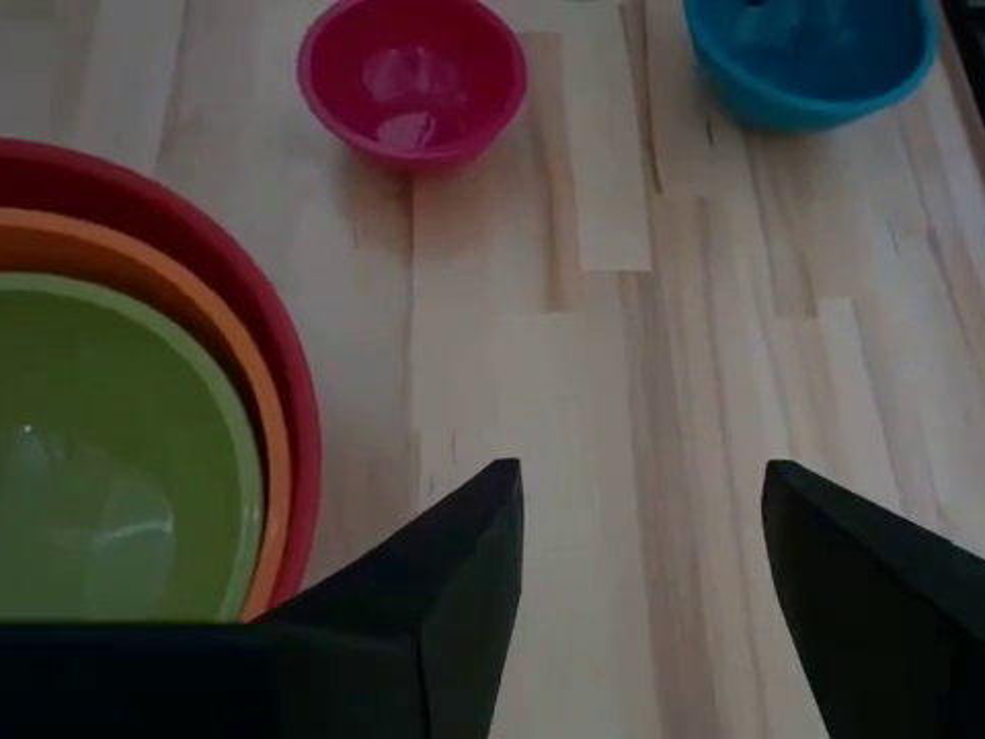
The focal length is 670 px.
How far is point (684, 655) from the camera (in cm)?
31.9
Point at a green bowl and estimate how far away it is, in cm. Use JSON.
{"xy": [91, 475], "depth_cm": 27.6}
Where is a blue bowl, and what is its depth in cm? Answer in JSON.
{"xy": [811, 62], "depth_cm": 44.7}
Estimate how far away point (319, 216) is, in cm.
37.3
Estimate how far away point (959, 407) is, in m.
0.39
